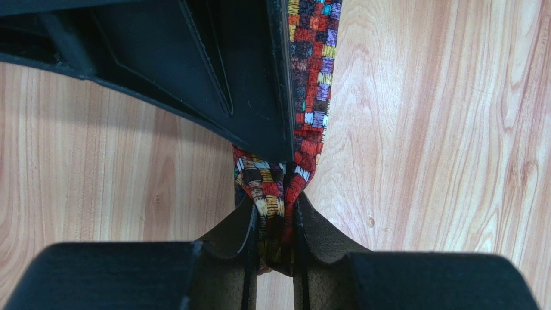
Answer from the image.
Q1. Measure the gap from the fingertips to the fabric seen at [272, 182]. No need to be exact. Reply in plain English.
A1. The distance from the fingertips to the fabric seen at [272, 182] is 3 centimeters.

